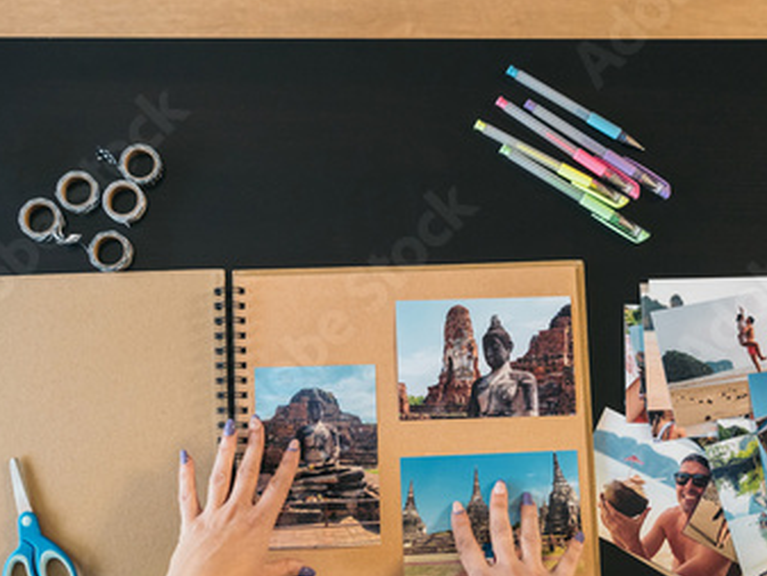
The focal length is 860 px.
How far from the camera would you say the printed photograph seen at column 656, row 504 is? 70.7 cm, roughly.
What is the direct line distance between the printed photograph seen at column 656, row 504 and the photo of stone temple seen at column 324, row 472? Estimated: 27.4 cm.
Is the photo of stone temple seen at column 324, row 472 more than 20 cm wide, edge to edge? nope
